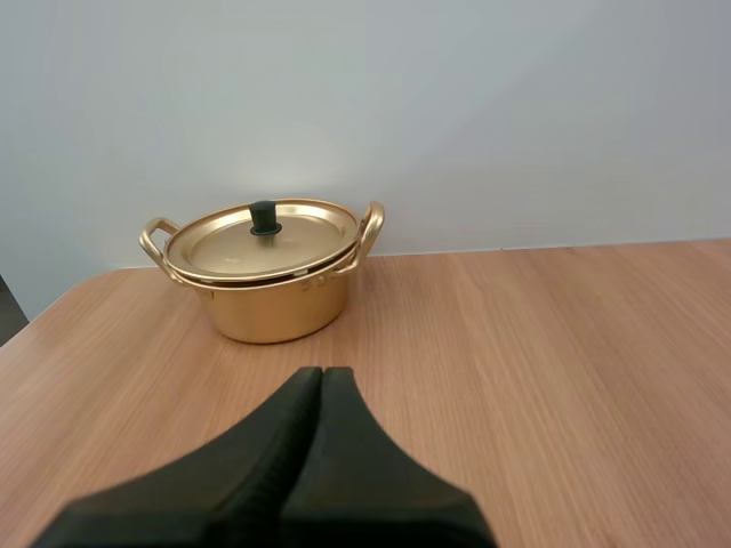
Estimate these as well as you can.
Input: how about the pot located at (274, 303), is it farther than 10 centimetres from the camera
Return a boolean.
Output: True
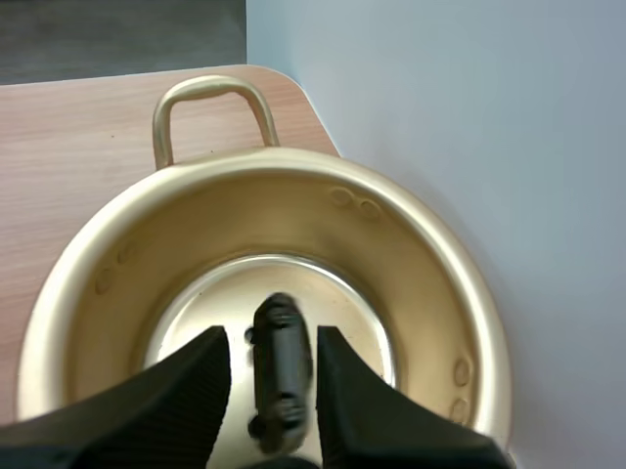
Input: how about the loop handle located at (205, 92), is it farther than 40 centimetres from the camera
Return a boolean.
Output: False
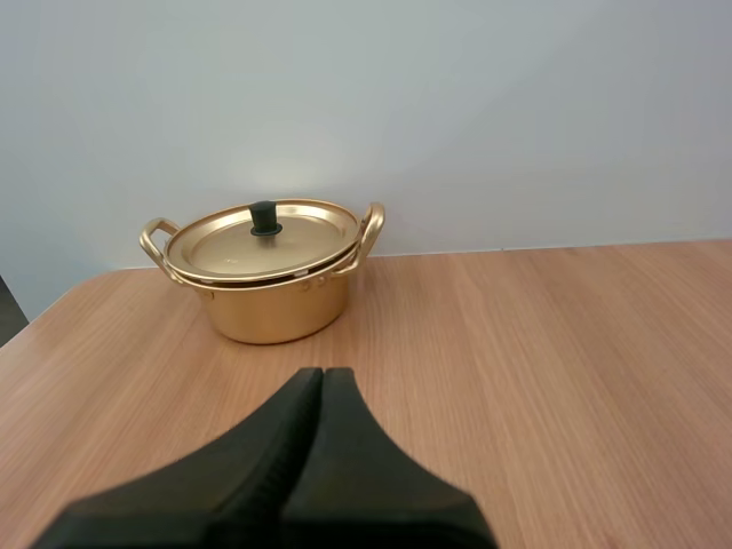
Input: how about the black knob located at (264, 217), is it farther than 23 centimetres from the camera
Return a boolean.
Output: True
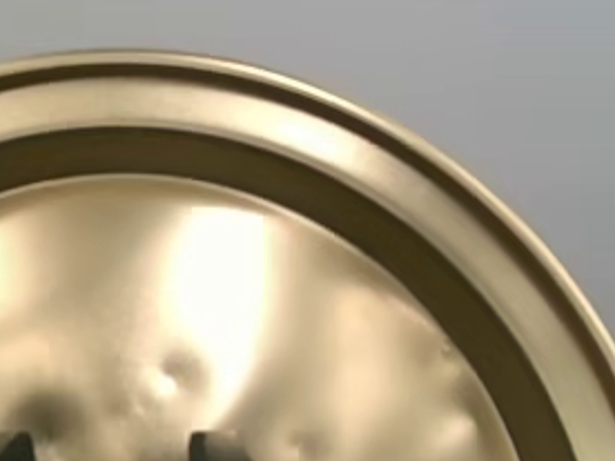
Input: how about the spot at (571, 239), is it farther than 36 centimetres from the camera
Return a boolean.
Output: True
